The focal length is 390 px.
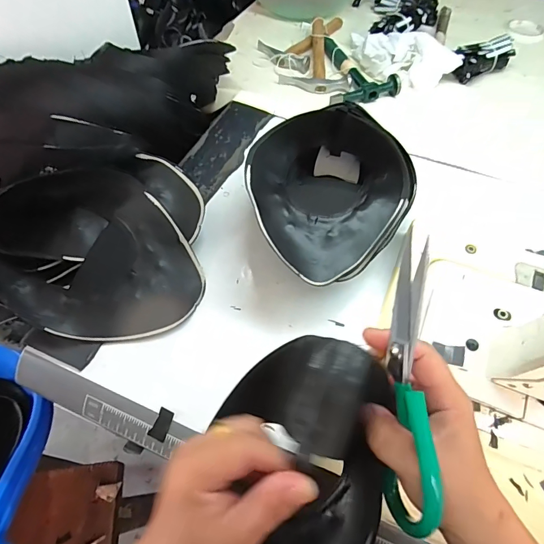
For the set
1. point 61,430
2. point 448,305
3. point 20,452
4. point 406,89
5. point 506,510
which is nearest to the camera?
point 506,510

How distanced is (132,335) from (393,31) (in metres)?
0.787

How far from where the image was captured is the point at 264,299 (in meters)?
0.437

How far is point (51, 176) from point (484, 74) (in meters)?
0.829

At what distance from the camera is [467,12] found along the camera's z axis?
95.8cm

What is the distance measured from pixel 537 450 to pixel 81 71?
649 millimetres

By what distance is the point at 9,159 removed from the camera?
0.397m

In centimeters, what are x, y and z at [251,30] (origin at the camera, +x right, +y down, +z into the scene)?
(-4.8, -56.2, 89.6)

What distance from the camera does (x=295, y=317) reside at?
0.427m

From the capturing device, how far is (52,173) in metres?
0.420

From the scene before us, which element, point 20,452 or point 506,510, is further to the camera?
point 20,452

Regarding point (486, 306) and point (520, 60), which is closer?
point (486, 306)

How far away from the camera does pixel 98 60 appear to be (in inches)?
20.12

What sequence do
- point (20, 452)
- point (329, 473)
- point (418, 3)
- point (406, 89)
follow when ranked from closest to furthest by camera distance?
point (329, 473) < point (20, 452) < point (406, 89) < point (418, 3)

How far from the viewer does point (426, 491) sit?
0.714 feet

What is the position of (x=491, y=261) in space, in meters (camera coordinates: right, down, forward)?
(0.244, -0.012, 0.430)

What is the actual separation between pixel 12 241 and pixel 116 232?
0.124 metres

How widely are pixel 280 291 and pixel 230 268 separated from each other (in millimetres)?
66

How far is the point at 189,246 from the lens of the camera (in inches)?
17.82

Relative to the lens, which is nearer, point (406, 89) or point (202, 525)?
point (202, 525)

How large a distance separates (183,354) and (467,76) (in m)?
0.761

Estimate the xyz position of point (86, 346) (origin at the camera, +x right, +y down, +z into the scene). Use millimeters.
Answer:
(-191, 77, 397)

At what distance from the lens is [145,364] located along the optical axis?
1.278 feet
